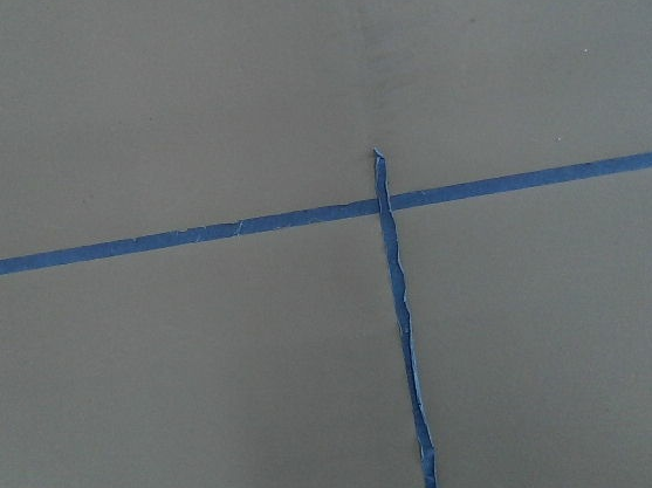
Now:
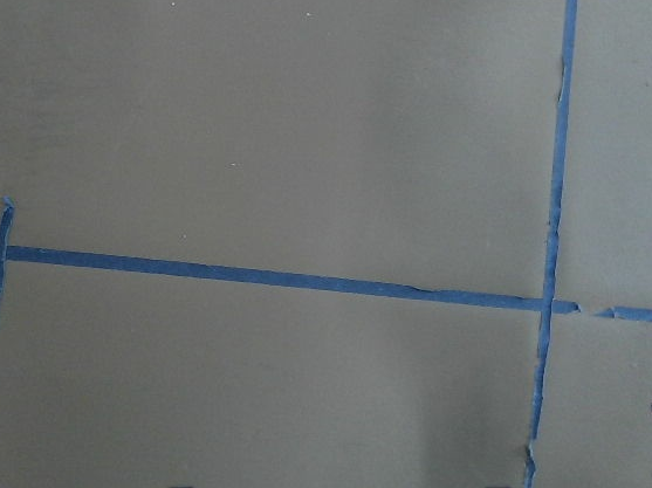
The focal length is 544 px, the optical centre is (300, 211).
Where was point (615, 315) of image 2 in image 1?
out of view
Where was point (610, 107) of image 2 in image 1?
out of view
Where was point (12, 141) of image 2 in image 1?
[362, 92]
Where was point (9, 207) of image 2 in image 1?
[380, 158]
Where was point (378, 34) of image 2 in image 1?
out of view
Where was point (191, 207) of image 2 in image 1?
[556, 106]
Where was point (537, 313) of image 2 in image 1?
out of view
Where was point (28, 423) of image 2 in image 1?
[463, 365]
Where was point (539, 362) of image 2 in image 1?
out of view
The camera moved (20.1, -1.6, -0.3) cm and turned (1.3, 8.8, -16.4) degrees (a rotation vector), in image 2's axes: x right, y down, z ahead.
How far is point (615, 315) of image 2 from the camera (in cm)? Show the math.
Same point in image 1: out of view, so can't triangulate
Depth ≈ 43.2 cm
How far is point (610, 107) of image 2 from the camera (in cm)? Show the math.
Same point in image 1: out of view, so can't triangulate
Depth ≈ 43.7 cm
